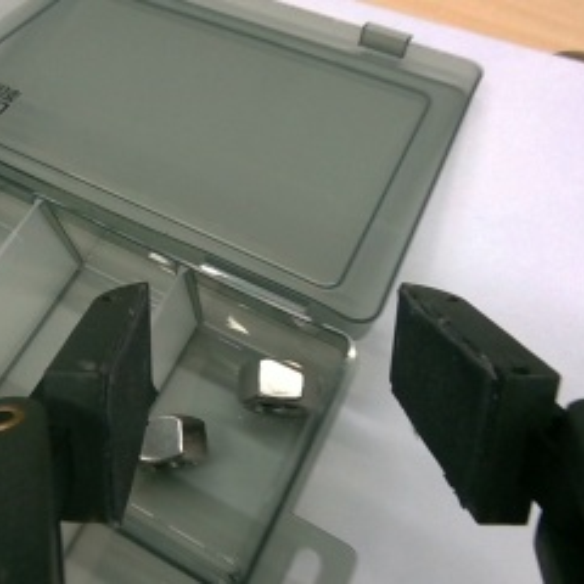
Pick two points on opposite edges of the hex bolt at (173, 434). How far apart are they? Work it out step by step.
Real span ≈ 1.4 cm
Edge pixels: (173, 414), (173, 465)
Apparent span = 465 − 414 = 51 px
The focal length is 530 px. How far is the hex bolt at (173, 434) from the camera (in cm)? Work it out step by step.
Depth = focal length × real span ÷ apparent span = 530 × 1.4 ÷ 51 = 14.5 cm
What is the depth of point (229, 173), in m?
0.196
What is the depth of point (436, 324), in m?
0.085
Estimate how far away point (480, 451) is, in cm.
7.3
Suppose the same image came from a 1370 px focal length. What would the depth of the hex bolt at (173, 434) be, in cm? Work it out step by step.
Depth = focal length × real span ÷ apparent span = 1370 × 1.4 ÷ 51 = 37.6 cm
